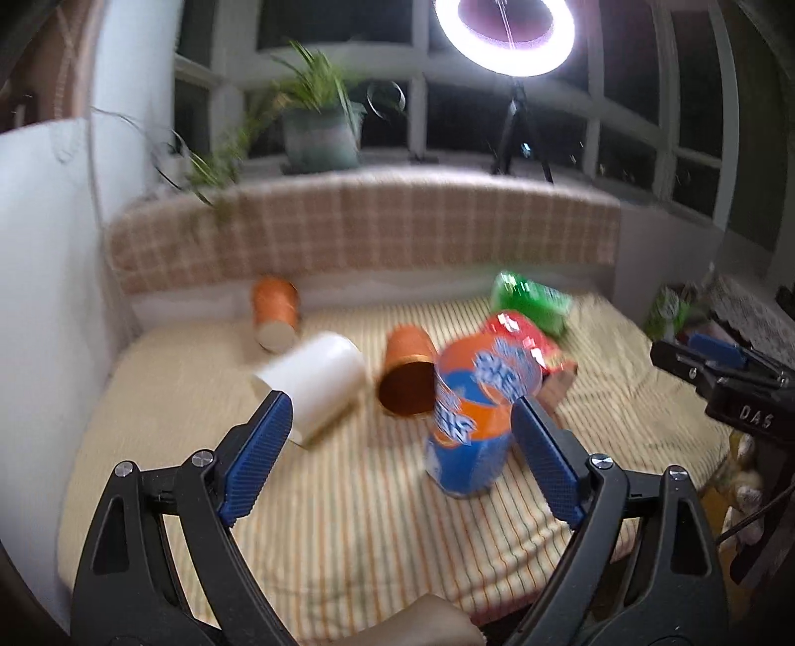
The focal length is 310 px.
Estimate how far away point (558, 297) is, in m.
0.391
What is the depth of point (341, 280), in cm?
45.4
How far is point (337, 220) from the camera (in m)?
0.405
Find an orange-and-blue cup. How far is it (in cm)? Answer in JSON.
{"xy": [484, 371], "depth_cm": 17.6}
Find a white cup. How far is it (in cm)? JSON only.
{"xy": [321, 373], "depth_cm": 26.1}
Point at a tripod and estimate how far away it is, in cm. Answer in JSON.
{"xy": [517, 108], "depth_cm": 43.2}
